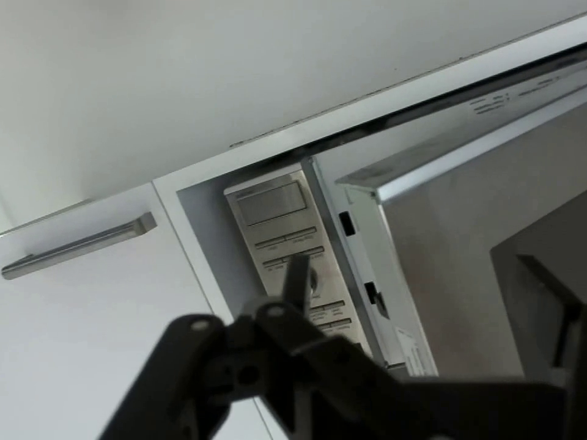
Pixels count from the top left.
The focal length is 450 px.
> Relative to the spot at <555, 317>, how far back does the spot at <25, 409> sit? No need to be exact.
483 millimeters
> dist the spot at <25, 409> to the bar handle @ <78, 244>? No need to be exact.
299 millimeters
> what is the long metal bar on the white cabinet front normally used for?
pulling the cabinet open
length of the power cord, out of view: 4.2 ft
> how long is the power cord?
the power cord is 4.2 ft long.
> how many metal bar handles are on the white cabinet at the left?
there's just one.
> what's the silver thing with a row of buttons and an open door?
a microwave
